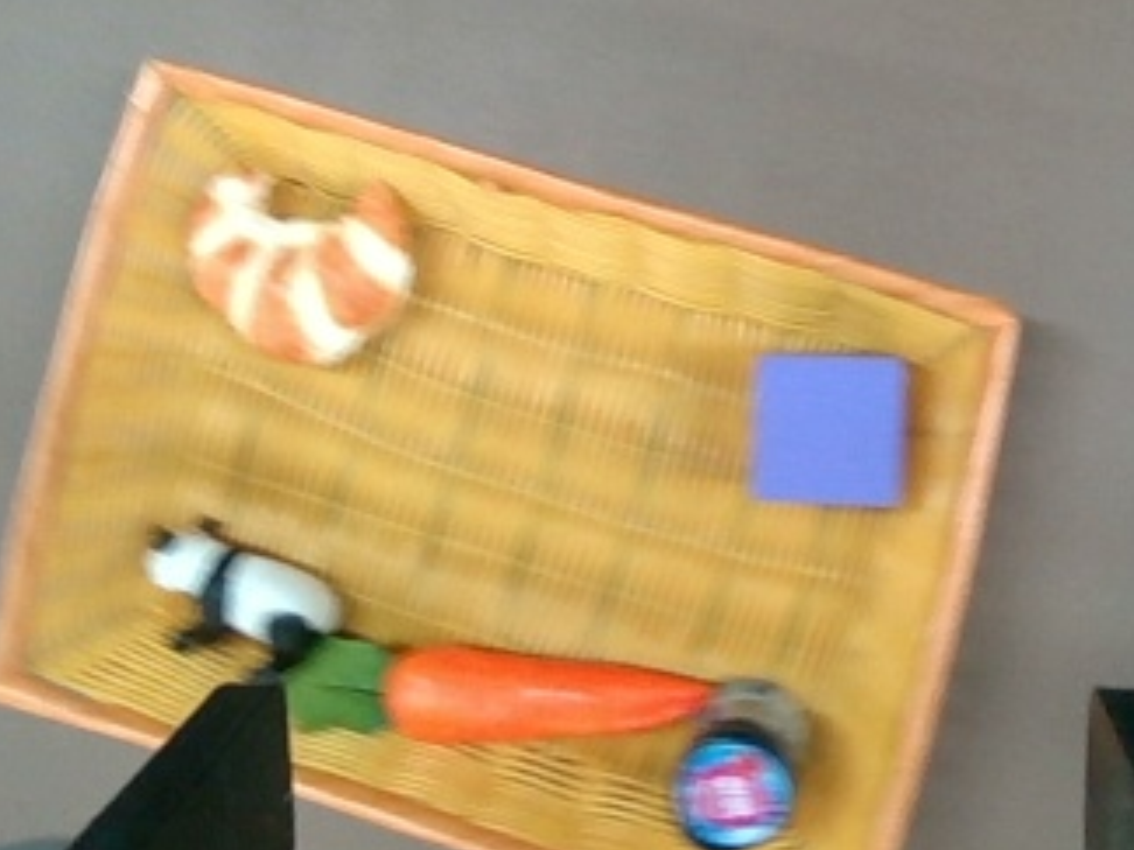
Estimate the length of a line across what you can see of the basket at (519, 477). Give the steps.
Real size ≈ 40.1 cm
Opposite edges: (48, 388), (952, 649)
Size in the image = √((952 − 48)² + (649 − 388)²) = 941 px
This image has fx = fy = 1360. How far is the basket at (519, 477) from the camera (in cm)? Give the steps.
Distance from the camera = focal length × real size / size in the image = 1360 × 40.1 / 941 = 58.0 cm
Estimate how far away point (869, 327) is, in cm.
59.4
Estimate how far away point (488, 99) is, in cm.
64.3
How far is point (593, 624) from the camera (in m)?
0.620
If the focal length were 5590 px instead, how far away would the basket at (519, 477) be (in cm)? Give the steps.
Distance from the camera = focal length × real size / size in the image = 5590 × 40.1 / 941 = 238.2 cm
